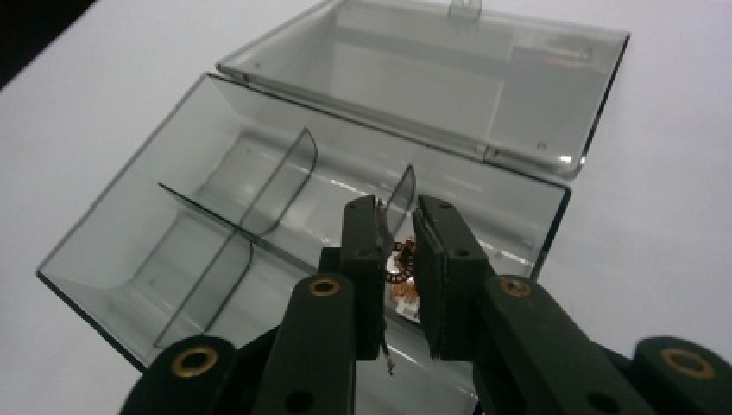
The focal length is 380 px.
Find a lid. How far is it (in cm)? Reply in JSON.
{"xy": [484, 83], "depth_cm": 20.7}
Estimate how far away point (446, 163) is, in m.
0.171
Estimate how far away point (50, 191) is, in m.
0.255
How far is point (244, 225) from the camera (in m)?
0.178
